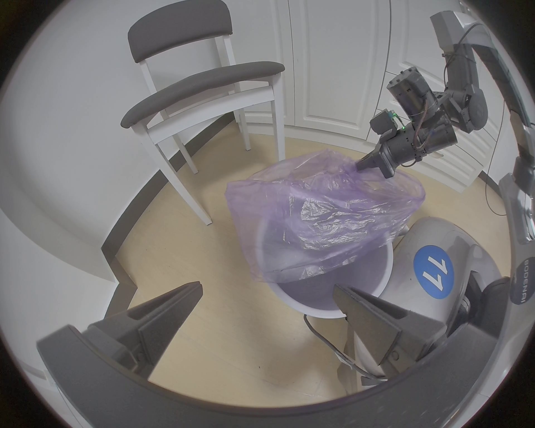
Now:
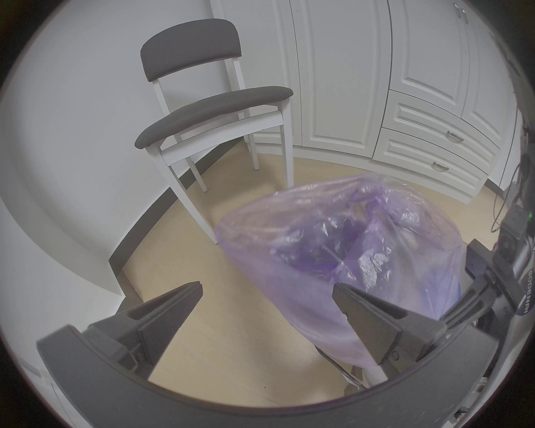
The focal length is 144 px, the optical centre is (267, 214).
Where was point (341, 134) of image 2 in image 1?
[335, 114]
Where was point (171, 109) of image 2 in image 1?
[159, 88]
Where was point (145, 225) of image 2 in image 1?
[136, 210]
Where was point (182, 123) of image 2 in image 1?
[168, 99]
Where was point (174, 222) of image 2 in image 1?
[165, 205]
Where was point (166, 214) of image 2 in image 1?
[157, 197]
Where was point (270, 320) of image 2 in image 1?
[263, 299]
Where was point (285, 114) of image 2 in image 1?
[276, 90]
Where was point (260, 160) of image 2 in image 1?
[251, 141]
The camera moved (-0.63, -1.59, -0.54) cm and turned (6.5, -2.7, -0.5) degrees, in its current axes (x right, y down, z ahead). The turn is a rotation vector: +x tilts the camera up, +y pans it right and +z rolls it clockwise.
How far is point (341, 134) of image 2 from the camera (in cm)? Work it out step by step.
Match in image 1: (335, 114)
Lens distortion: too large to triangulate
Depth by eye ≈ 62.6 cm
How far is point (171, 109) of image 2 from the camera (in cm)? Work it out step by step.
Match in image 1: (159, 88)
Lens distortion: too large to triangulate
Depth by eye ≈ 59.3 cm
